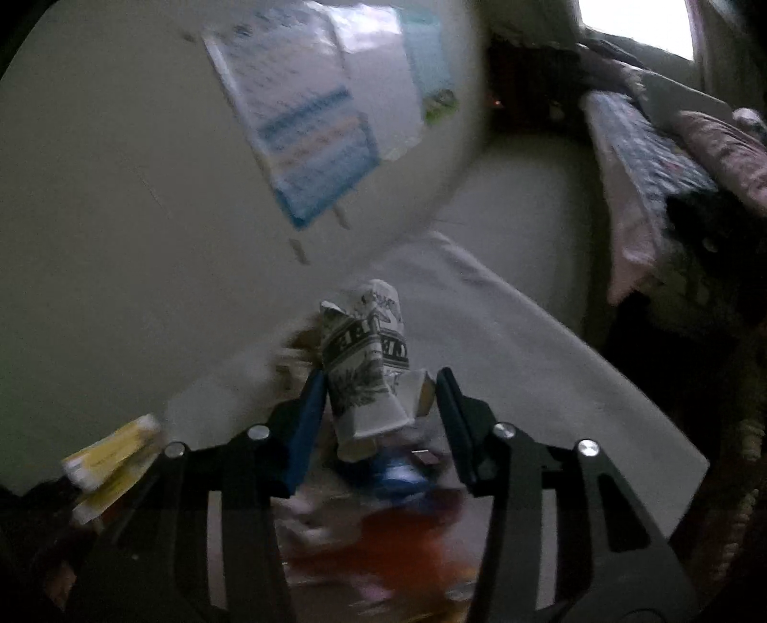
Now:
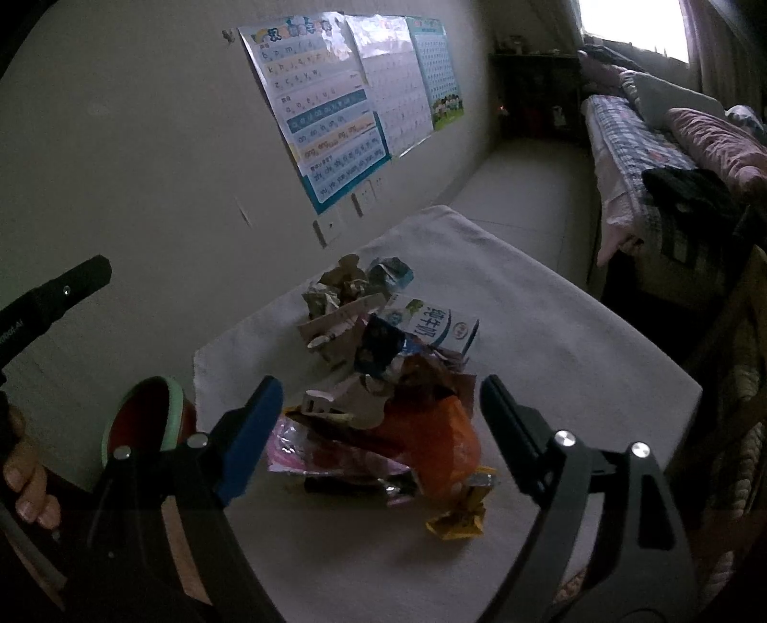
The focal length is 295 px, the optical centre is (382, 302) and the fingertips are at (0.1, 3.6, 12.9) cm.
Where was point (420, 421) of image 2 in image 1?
[400, 542]
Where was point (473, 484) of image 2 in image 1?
[453, 598]
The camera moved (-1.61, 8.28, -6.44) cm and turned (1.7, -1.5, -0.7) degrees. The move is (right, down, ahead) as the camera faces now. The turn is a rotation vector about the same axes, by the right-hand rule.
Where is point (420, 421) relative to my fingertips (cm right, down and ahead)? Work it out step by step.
Match in image 1: (400, 542)
Lens distortion: too large to triangulate
Depth ~ 21.9 cm
Right of the camera ~ 3.0 cm
Down from the camera ~ 9.5 cm
Offset = (right, down, depth) - fingertips = (3.0, 9.5, 21.9) - (0.1, 3.6, 12.9) = (2.9, 5.9, 9.0) cm
Would closing now pinch that exact spot? no
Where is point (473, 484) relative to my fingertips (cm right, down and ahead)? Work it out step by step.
Match in image 1: (453, 598)
Lens distortion: too large to triangulate
Depth ~ 19.7 cm
Right of the camera ~ 7.3 cm
Down from the camera ~ 14.8 cm
Offset = (right, down, depth) - fingertips = (7.3, 14.8, 19.7) - (0.1, 3.6, 12.9) = (7.2, 11.2, 6.8) cm
Would closing now pinch that exact spot? no
